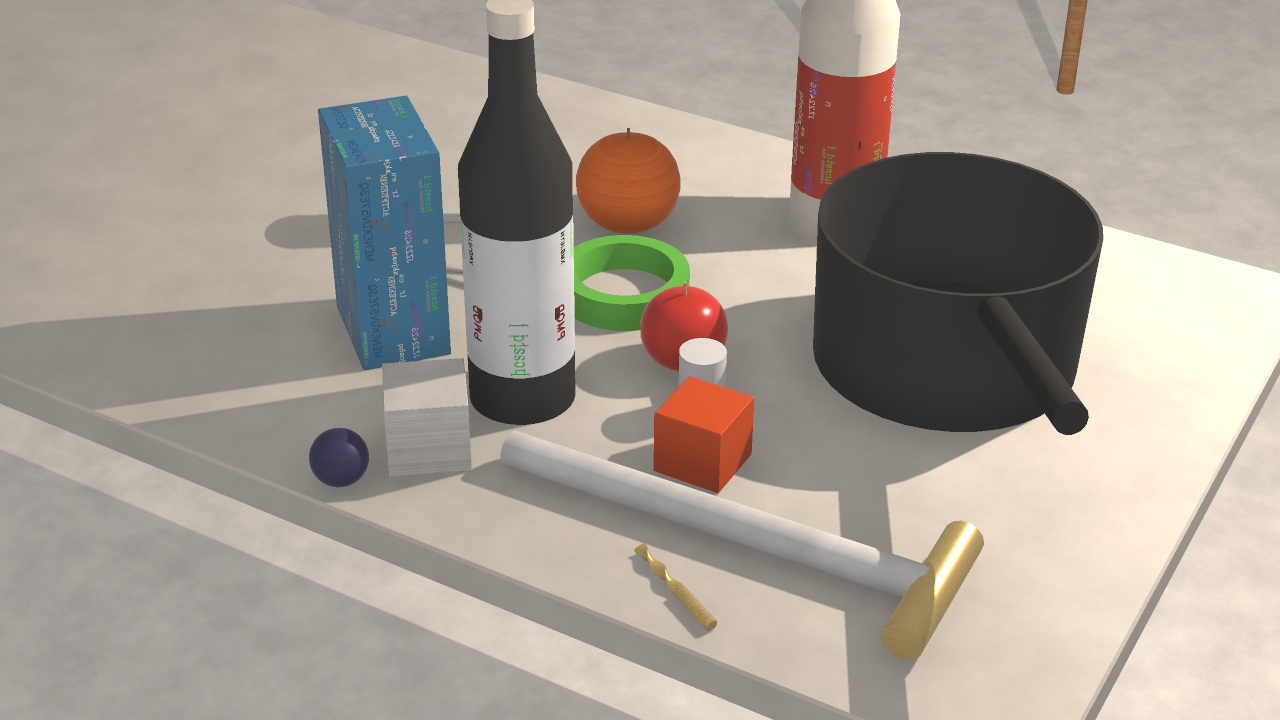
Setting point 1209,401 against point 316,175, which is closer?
point 1209,401

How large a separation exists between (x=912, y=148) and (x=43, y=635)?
1.518 metres

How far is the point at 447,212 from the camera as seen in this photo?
160.1 centimetres

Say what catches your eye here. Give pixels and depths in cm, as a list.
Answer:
- bottle [517, 237]: 127.3 cm
- cube [426, 417]: 128.6 cm

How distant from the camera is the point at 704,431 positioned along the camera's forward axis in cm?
127.5

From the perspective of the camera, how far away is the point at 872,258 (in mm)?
1486

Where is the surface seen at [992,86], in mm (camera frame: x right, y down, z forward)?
(571, -443, 3142)

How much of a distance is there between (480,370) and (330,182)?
0.181 metres

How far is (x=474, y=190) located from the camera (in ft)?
4.146

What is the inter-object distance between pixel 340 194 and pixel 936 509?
46.6 centimetres

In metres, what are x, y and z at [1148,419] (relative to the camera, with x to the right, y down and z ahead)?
(0.360, 0.042, 1.371)

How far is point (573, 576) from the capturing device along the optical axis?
1.229 m

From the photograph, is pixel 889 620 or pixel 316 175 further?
pixel 316 175

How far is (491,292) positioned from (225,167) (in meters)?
0.456

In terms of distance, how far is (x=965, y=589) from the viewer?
1.221 m

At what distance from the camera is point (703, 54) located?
323.0 cm

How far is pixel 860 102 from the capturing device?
1491 mm

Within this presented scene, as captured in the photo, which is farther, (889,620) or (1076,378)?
(1076,378)
